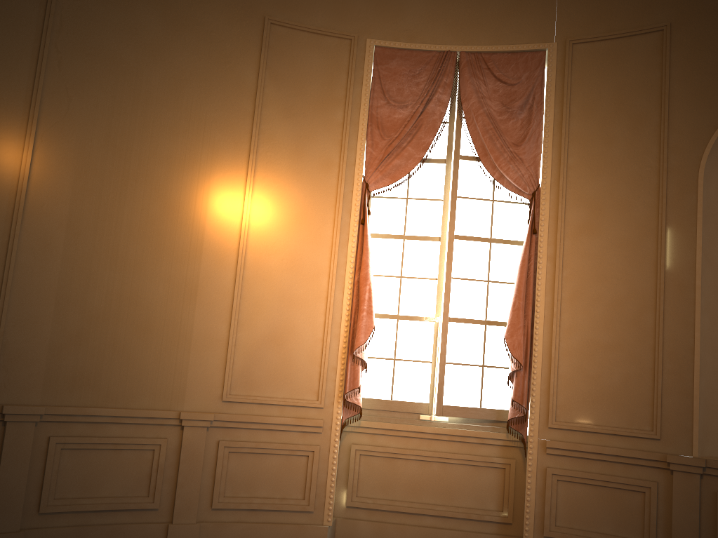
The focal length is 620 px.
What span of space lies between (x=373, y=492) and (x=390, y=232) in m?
1.96

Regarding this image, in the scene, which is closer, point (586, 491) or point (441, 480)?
point (586, 491)

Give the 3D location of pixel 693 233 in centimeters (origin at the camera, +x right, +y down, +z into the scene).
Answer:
(215, -23, 392)

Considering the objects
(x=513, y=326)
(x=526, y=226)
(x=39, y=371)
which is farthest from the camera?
(x=526, y=226)

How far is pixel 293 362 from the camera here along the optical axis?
4.40 meters

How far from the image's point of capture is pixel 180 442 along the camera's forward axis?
13.6ft

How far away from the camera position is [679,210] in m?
4.00

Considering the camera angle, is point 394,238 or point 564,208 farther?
point 394,238

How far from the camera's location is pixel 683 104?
4.11m

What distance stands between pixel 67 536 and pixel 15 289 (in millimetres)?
1516

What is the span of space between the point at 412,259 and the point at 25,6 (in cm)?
297

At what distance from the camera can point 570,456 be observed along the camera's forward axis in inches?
159

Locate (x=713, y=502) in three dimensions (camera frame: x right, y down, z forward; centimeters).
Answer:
(211, 139, 356)

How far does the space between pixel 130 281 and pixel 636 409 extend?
3389 millimetres

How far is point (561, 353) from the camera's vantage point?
419cm

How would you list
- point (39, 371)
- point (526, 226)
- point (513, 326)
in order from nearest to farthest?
point (39, 371) → point (513, 326) → point (526, 226)

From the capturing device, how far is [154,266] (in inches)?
166

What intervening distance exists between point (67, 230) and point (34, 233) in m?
0.18

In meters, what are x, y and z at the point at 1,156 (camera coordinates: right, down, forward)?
(-2.09, -0.66, 3.78)

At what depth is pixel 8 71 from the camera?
151 inches

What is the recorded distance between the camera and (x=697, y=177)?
3.97 metres

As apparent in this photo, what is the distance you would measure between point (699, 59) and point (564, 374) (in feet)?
7.51
